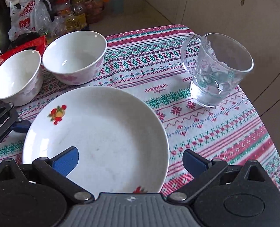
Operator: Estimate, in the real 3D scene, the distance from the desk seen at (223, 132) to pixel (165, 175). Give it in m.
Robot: approximately 0.123 m
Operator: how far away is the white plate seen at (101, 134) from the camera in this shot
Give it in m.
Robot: approximately 0.219 m
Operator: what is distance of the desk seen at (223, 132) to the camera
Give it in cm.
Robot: approximately 22.6 cm
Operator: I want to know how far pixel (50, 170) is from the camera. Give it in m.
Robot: approximately 0.072 m
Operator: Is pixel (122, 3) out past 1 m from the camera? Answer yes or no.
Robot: yes
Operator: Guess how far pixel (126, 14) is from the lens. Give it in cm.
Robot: approximately 137.6 cm
